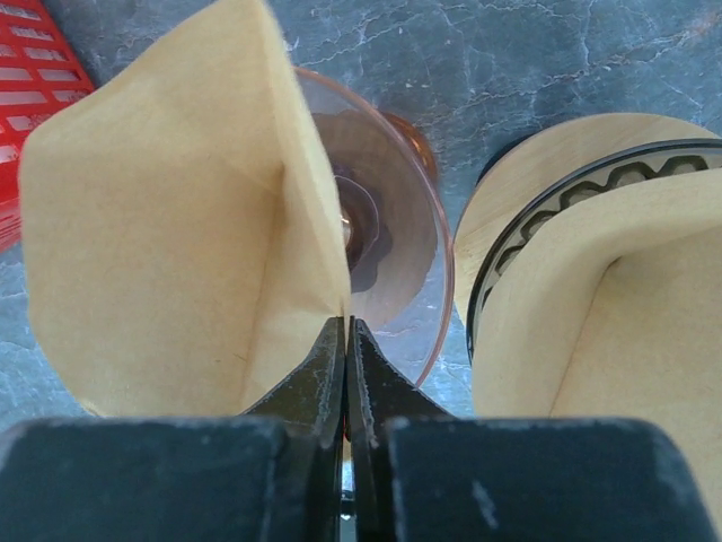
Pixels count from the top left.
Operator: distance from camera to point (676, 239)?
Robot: About 16.5 cm.
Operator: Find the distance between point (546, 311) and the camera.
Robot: Depth: 14.6 cm.
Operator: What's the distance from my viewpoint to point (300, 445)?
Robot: The camera is 3.9 cm from point (300, 445).
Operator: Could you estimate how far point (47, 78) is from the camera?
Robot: About 29.9 cm from the camera.
